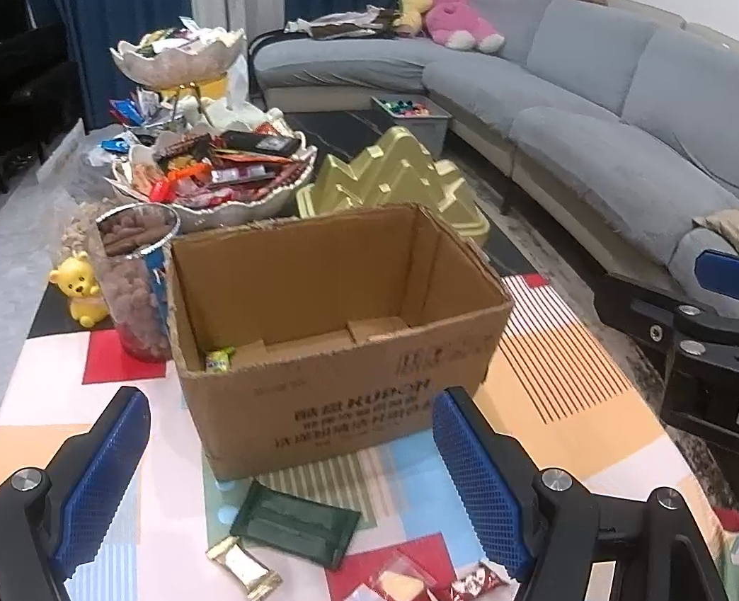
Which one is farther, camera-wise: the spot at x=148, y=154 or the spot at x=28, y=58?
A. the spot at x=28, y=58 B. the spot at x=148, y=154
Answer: A. the spot at x=28, y=58
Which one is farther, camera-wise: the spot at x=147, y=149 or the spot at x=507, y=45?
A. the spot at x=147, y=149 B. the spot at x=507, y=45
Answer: B. the spot at x=507, y=45
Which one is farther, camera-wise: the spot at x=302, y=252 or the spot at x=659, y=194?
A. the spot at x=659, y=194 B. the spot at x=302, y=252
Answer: A. the spot at x=659, y=194
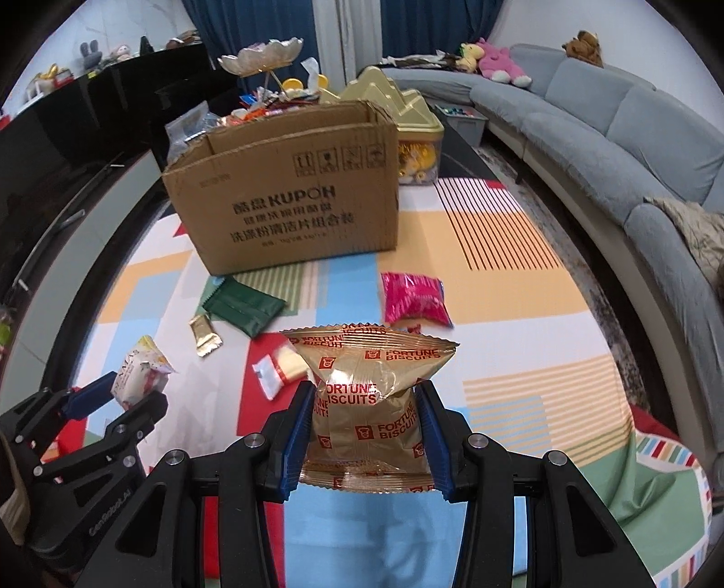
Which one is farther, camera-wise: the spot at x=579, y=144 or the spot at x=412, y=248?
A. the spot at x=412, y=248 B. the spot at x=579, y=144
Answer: B. the spot at x=579, y=144
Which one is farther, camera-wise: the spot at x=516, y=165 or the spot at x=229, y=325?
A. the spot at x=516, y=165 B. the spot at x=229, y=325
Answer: A. the spot at x=516, y=165
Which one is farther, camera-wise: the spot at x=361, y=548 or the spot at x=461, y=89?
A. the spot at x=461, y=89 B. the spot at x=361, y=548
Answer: A. the spot at x=461, y=89
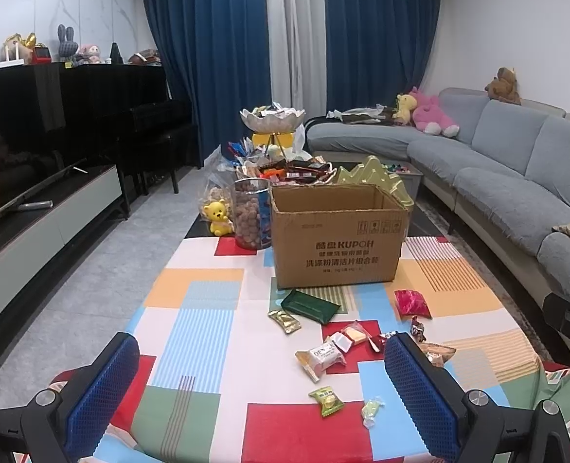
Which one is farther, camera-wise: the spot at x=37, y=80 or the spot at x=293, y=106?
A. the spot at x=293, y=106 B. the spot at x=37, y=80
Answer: A. the spot at x=293, y=106
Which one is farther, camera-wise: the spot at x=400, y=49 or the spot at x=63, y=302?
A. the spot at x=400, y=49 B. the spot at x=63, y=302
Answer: A. the spot at x=400, y=49
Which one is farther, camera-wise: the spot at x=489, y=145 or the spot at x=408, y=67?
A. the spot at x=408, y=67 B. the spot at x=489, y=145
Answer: A. the spot at x=408, y=67
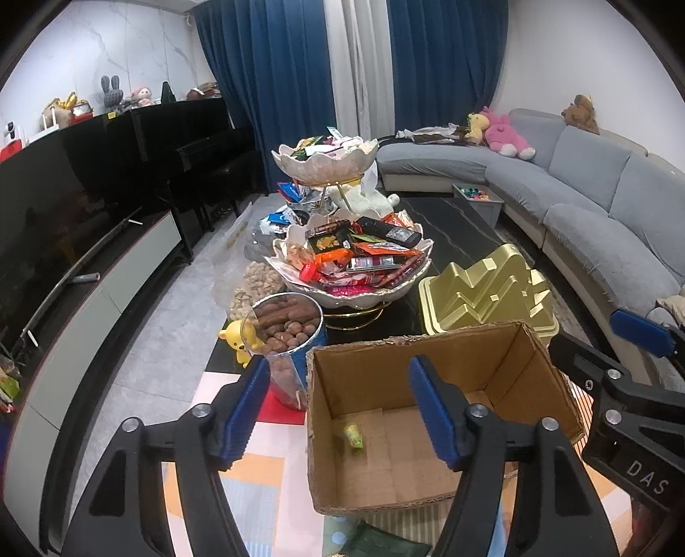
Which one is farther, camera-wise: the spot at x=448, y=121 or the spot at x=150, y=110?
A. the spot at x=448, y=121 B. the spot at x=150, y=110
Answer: A. the spot at x=448, y=121
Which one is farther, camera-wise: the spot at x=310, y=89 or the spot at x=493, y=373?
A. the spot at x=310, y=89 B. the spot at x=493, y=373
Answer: A. the spot at x=310, y=89
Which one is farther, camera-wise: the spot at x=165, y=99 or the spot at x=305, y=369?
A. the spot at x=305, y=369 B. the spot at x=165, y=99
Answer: B. the spot at x=165, y=99
